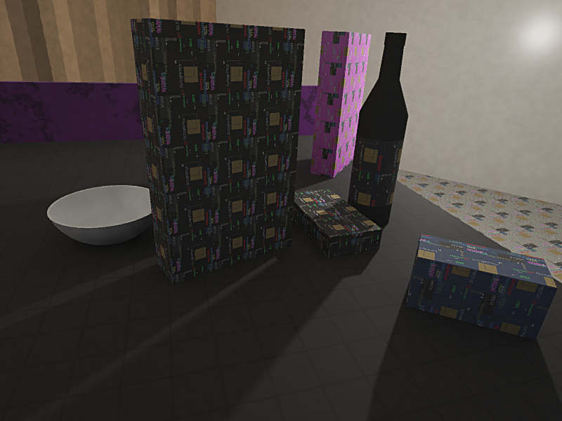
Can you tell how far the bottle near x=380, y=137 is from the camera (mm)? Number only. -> 572
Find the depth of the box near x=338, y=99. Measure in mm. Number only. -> 789
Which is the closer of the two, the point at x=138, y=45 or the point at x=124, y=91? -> point at x=138, y=45
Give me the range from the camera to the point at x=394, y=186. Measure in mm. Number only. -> 622
